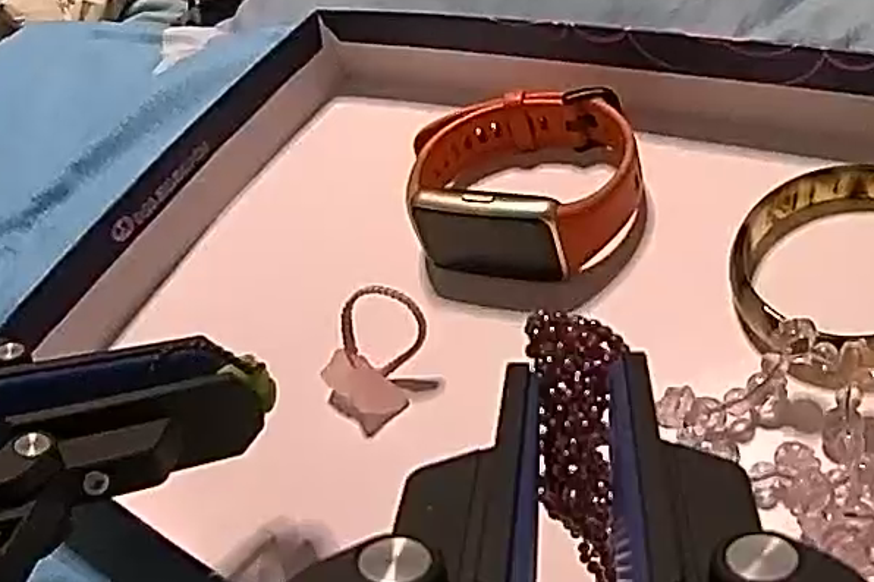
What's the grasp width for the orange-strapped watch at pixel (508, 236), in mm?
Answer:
Approximately 63 mm.
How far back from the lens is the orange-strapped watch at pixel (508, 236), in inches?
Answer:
Approximately 9 in.
